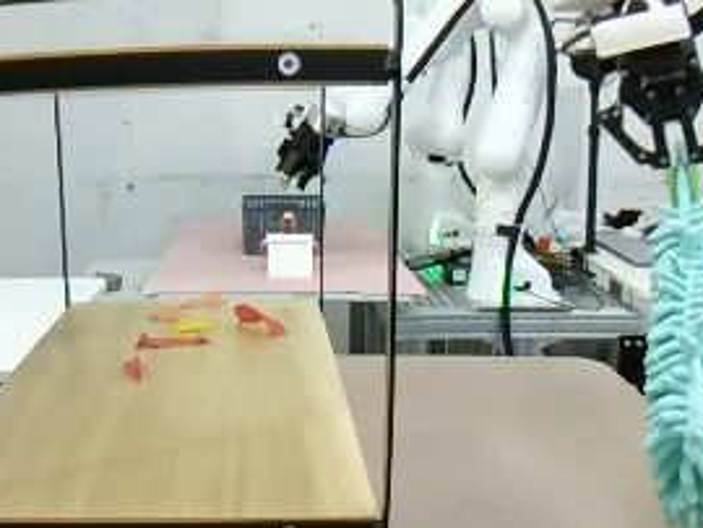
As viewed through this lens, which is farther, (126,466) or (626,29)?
(626,29)

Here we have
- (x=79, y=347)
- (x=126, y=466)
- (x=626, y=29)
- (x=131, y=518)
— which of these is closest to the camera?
(x=131, y=518)

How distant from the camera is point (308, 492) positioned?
0.382 m

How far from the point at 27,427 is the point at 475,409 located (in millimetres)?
624

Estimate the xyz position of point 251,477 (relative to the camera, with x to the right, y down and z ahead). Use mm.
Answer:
(-42, 91, 396)

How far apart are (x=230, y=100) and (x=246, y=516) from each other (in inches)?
131.65

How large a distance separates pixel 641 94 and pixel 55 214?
308.8 cm

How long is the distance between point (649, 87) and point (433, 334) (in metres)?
1.383

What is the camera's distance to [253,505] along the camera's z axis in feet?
1.207

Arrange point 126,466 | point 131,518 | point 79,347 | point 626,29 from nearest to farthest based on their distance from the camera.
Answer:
point 131,518
point 126,466
point 79,347
point 626,29

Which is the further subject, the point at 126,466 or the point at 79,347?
the point at 79,347

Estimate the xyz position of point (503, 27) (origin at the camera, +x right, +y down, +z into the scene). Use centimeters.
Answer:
(34.5, -52.9, 204.9)

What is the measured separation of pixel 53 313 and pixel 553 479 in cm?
87.7

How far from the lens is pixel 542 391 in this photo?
3.448 feet

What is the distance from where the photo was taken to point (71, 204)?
11.657 ft

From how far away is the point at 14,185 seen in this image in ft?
11.468

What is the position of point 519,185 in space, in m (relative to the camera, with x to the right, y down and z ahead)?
(0.377, -0.179, 2.097)

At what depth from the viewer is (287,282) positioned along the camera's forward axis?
6.794 feet

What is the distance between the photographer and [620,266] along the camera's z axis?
7.854ft

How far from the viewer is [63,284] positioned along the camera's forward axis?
158.7cm

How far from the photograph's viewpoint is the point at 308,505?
367 millimetres
